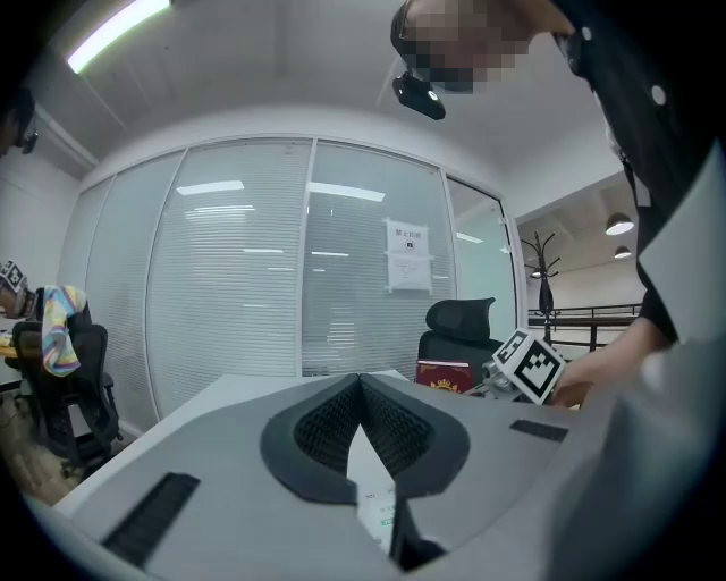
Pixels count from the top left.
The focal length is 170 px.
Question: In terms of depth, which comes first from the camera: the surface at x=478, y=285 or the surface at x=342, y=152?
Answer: The surface at x=342, y=152

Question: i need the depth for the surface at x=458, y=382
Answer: Roughly 401 mm

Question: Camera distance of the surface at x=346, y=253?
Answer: Roughly 1014 mm

